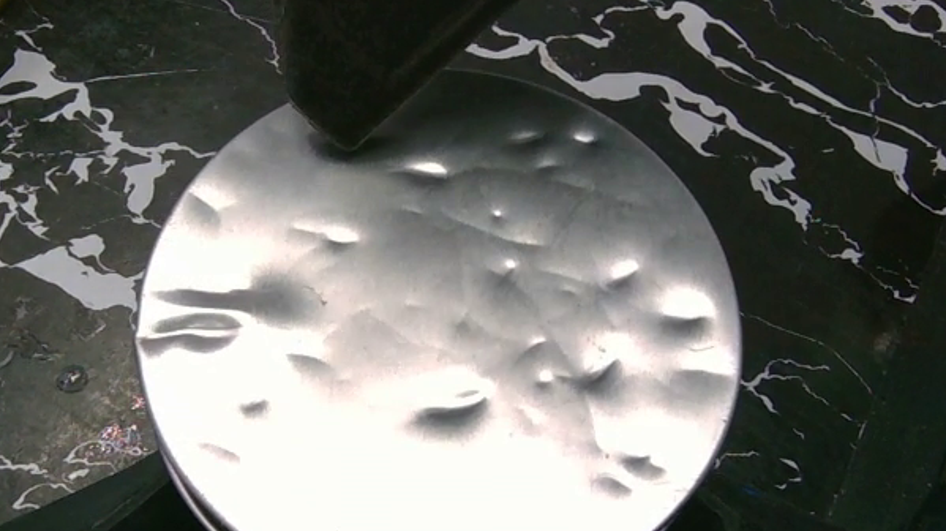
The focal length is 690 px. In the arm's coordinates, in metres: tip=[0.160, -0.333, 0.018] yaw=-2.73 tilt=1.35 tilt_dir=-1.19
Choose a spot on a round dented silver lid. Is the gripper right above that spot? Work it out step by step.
Round dented silver lid: at (438, 310)
Spot straight below the gripper: (431, 437)
Gap right in the image ≈ -0.006 m
Gap up in the image ≈ -0.005 m (as if seen from straight overhead; perspective puts the point's pixel above the landing spot)
Image right, in the arm's axes = (cos(yaw), sin(yaw)) = (cos(-2.73), sin(-2.73)) = (-0.916, -0.400)
Image up, in the arm's axes = (-sin(yaw), cos(yaw)) = (0.400, -0.916)
Move = gap right × image right + gap up × image up = -0.006 × (-0.916, -0.400) + (-0.005) × (0.400, -0.916) = (0.003, 0.007) m
New position = tip + move = (0.160, -0.333) + (0.003, 0.007) = (0.163, -0.326) m
Distance to move = √(0.003² + 0.007²) = 0.008 m
Lined up (within 0.02 m)? 0.008 < 0.02, so yes
